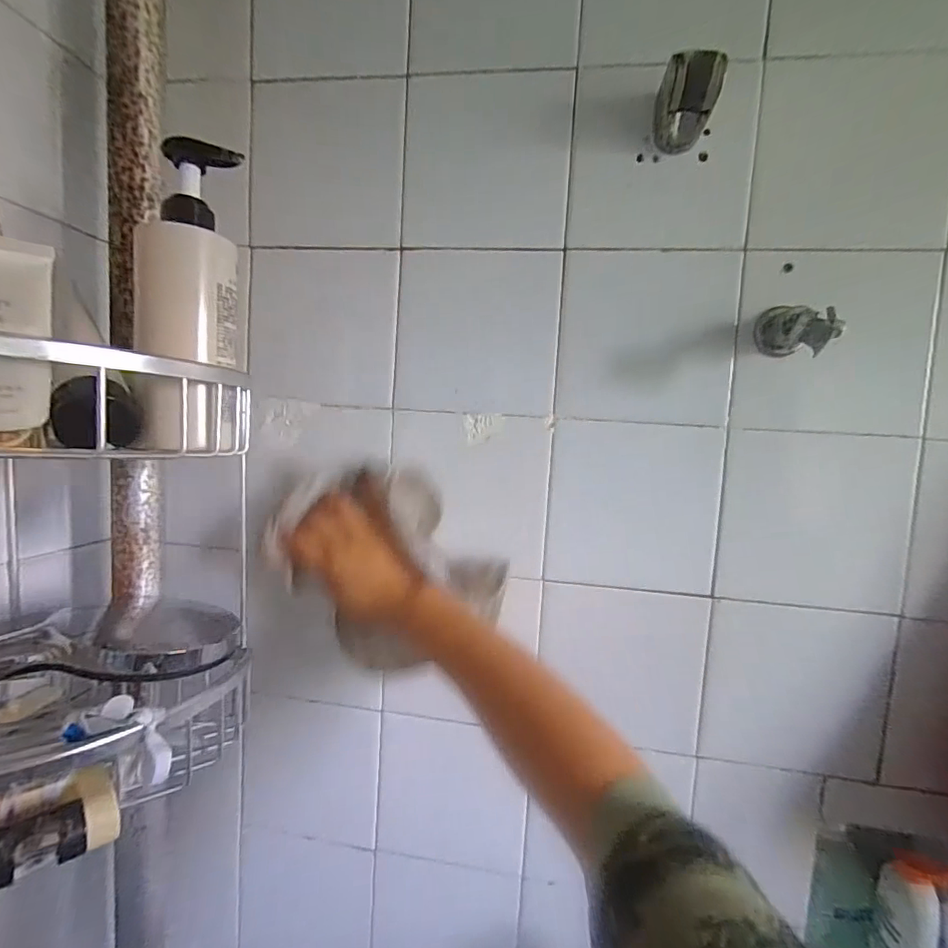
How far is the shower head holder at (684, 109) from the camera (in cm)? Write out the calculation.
Edges: (704, 49), (666, 155)
True size: about 8.9 cm
Apparent size = sqrt((704 - 666)^2 + (155 - 49)^2) = 113 px
Focal length: about 510 px
Depth = focal length * true size / apparent size = 510 * 8.9 / 113 = 40.2 cm
